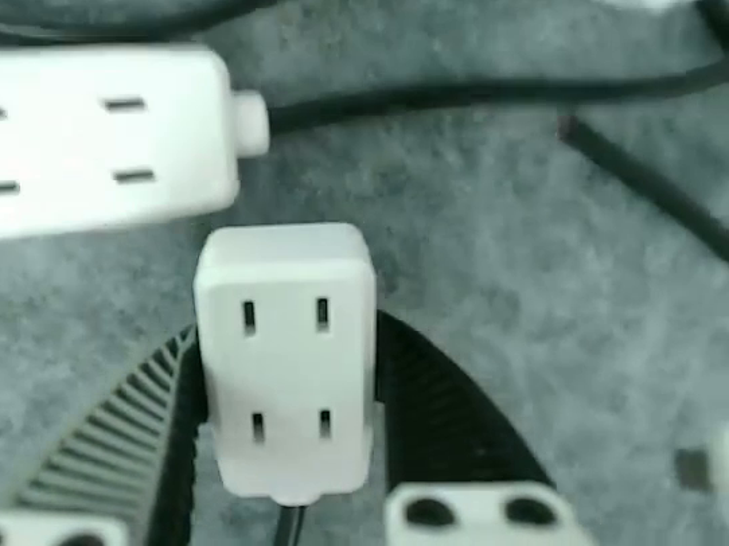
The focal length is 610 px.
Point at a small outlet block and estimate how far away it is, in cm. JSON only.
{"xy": [285, 363], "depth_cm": 10.5}
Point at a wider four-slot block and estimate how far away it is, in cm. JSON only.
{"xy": [75, 158], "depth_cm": 10.1}
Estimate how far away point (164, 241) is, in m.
0.128
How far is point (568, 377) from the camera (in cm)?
14.8
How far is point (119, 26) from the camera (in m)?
0.115
